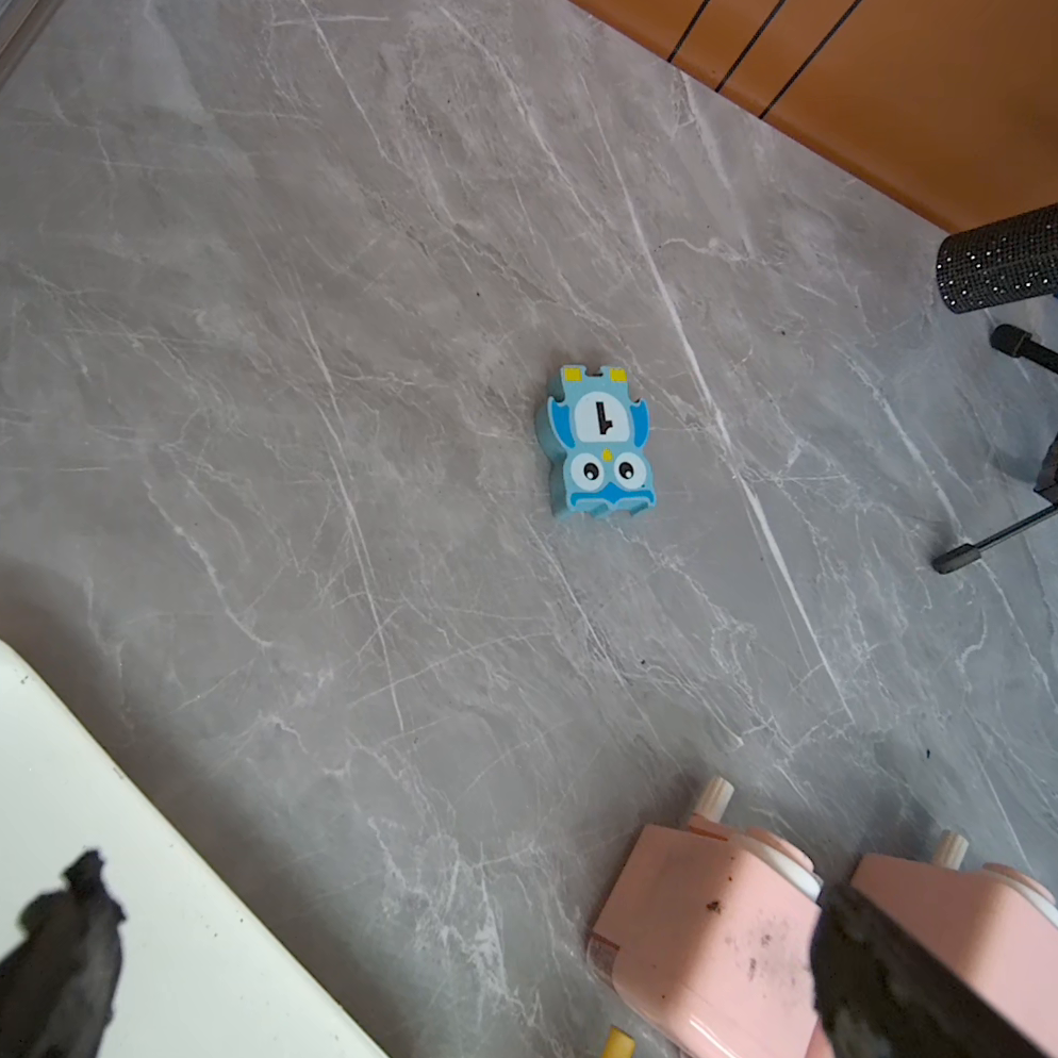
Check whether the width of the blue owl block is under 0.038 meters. no
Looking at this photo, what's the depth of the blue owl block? about 0.349 meters
